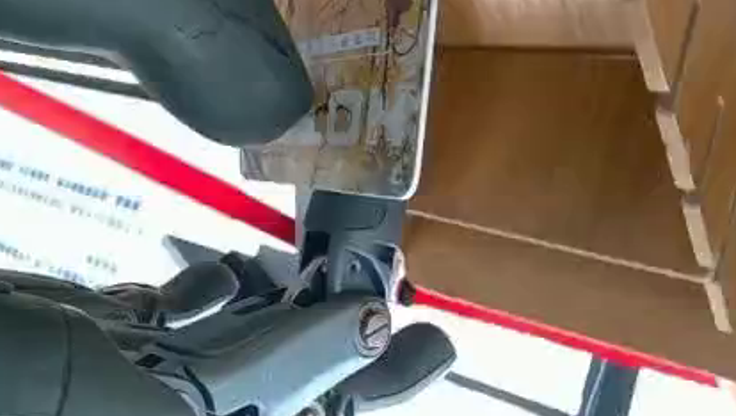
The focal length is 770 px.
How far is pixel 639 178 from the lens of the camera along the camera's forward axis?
213 mm

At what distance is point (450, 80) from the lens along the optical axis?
24.6cm

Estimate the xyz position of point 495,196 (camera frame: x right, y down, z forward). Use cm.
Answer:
(3.7, -0.4, 22.9)

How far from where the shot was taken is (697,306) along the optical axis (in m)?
0.220

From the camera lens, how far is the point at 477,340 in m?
3.598

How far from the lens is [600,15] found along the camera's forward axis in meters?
0.208

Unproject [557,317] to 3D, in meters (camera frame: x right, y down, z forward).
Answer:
(0.056, 0.032, 0.237)

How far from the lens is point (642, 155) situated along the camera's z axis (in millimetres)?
214

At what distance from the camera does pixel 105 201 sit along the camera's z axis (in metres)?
3.513

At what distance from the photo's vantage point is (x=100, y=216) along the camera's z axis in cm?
350.1

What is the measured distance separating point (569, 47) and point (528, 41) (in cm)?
1.2

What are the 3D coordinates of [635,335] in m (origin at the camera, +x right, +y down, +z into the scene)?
(0.075, 0.035, 0.226)

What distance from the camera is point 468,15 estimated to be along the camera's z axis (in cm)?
23.1
